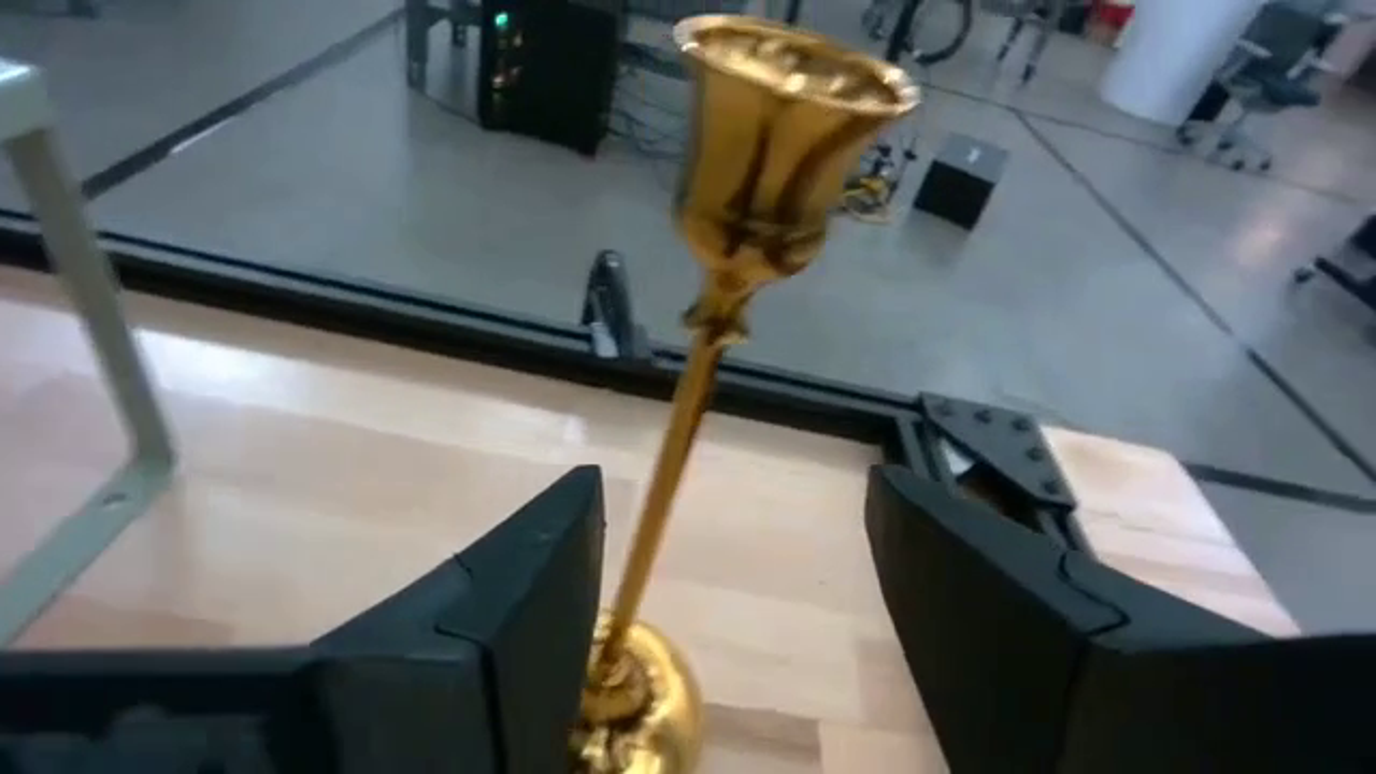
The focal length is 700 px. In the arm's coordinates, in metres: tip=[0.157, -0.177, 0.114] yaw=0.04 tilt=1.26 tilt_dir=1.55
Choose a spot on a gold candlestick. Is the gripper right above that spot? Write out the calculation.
Gold candlestick: at (796, 104)
Where the gripper would land: below the image
Error right in the image: about -0.006 m
Error up in the image: about 0.015 m
Image right, in the arm's axes = (cos(yaw), sin(yaw)) = (cos(0.04), sin(0.04)) = (0.999, 0.040)
Image up, in the arm's axes = (-sin(yaw), cos(yaw)) = (-0.040, 0.999)
Move = error right * image right + error up * image up = -0.006 * (0.999, 0.040) + 0.015 * (-0.040, 0.999) = (-0.007, 0.015) m
Goal = tip + move = (0.157, -0.177) + (-0.007, 0.015) = (0.150, -0.162) m
Distance to move = sqrt((-0.007)^2 + 0.015^2) = 0.017 m
Lined up (within 0.02 m)? 0.017 < 0.02, so yes
